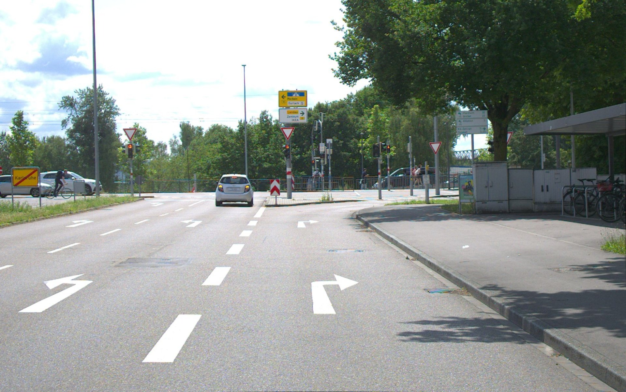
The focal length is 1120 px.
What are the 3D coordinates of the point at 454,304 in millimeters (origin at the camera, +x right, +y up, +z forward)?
(1709, -1325, 13316)

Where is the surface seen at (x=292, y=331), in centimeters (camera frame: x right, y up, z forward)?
(-18, -135, 1089)

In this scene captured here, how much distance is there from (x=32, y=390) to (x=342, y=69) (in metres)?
34.3

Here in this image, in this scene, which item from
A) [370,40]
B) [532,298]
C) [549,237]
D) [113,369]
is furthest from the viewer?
[370,40]

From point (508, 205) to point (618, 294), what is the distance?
22.0m

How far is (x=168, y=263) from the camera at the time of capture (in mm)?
18982

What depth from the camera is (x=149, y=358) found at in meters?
9.31

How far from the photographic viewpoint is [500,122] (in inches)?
1554

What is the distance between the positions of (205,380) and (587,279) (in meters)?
7.72

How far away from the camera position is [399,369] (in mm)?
8797

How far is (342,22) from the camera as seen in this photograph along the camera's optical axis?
135 ft

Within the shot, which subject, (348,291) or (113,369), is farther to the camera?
(348,291)

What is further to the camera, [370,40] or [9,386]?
[370,40]

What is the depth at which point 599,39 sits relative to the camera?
35521mm

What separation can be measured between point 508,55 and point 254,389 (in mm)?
28139

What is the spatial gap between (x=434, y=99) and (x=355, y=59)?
478 centimetres

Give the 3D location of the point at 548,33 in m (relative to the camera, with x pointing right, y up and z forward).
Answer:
(7.13, 4.73, 33.53)

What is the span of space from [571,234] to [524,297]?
1091 centimetres

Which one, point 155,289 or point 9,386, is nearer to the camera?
point 9,386

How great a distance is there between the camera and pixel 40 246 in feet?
75.9

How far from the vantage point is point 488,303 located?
1350cm

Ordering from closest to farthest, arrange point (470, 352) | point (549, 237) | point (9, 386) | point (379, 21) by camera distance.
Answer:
point (9, 386), point (470, 352), point (549, 237), point (379, 21)

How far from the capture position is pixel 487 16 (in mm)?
35262
